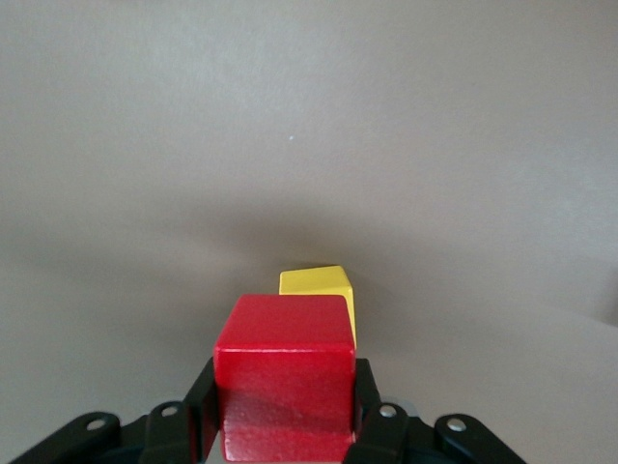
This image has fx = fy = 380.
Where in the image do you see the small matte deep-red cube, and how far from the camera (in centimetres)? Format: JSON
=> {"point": [285, 373], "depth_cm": 13}
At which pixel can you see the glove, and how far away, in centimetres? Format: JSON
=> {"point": null, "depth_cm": null}
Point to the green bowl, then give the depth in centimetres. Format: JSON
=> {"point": null, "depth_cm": null}
